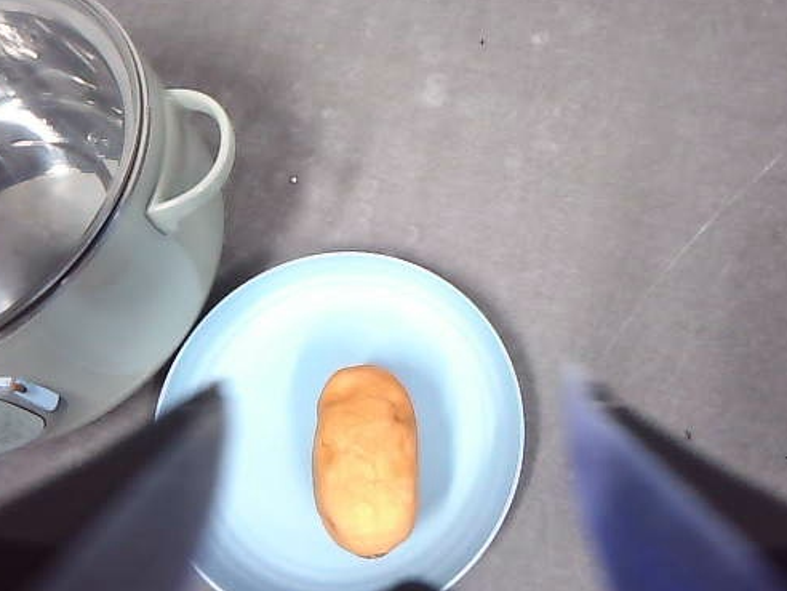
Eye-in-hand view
How wide is the potato at pixel [368, 457] where the fingers would close on it? A rough figure will do. -> roughly 5 cm
Estimate the physical length of the potato at pixel [368, 457] from the picture. A rough figure will do. -> roughly 9 cm
Camera distance of the steamer at pixel [119, 309]? A rough figure will do. -> roughly 34 cm
